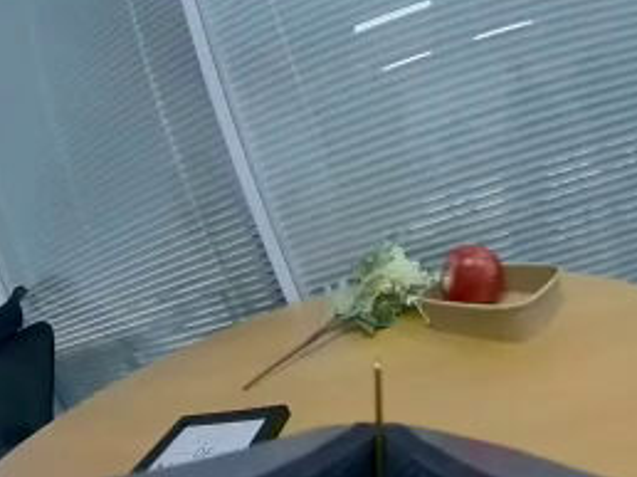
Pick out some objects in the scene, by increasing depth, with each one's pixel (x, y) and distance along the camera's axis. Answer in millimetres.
- black framed document: [196, 438]; 361 mm
- red apple: [472, 275]; 444 mm
- wooden tray: [532, 292]; 454 mm
- white flower: [386, 282]; 535 mm

